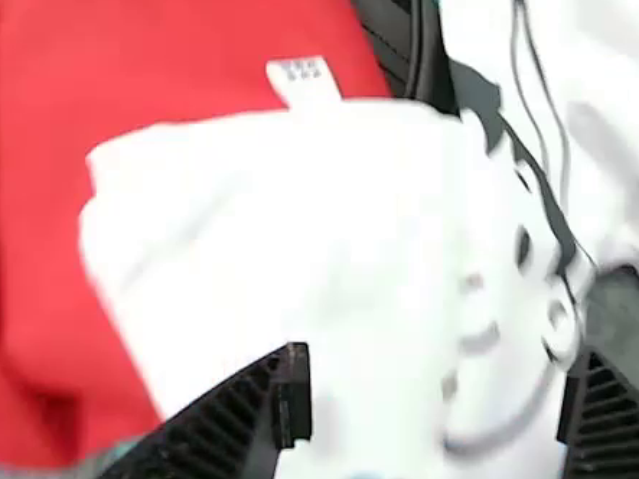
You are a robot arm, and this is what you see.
How far back is pixel 72,297 relative to pixel 205,466, as seen by the camera?

9.6 centimetres

How far is pixel 638,201 from me, looking through this camera?

21.6 centimetres

Estimate the camera's range to pixel 281,334.

18.8 centimetres

Give me the depth of pixel 466,39.

21.3 centimetres

Give the depth of pixel 126,93 relative to the camera.

20.1 centimetres

Is pixel 75,87 in excess of 30 centimetres from the lens? (Y/N)

N

